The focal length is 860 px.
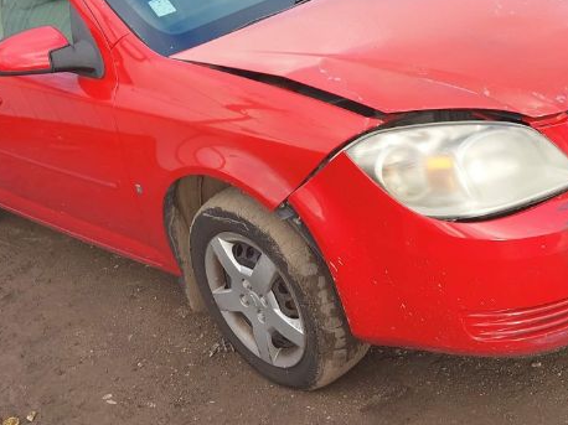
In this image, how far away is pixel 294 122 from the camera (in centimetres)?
237

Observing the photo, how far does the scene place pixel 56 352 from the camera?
11.7ft

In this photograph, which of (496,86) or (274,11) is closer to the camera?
(496,86)

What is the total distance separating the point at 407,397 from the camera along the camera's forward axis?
9.11 feet

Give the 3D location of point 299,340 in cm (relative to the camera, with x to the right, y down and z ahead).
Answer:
(5, 40, 271)

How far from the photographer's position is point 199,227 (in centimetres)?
282

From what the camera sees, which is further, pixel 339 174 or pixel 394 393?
pixel 394 393

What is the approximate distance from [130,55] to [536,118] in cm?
139

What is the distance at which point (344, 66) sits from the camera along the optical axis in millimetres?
2363

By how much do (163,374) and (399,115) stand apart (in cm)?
151

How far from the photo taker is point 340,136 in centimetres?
227

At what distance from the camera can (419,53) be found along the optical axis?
2341mm

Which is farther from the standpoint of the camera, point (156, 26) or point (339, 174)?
point (156, 26)

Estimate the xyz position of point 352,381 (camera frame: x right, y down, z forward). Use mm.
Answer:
(232, 567, 2901)

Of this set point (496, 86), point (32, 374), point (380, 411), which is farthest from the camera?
point (32, 374)

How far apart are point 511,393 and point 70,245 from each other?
2.61 m

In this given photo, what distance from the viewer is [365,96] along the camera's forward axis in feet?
7.44

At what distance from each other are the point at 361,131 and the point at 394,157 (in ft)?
0.38

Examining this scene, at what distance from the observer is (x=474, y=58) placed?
2.28 m

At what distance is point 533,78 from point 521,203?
1.11 ft

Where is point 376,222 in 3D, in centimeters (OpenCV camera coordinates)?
(24, 3, 226)

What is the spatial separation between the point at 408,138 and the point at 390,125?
0.20 ft

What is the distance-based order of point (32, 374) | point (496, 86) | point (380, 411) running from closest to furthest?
point (496, 86) < point (380, 411) < point (32, 374)
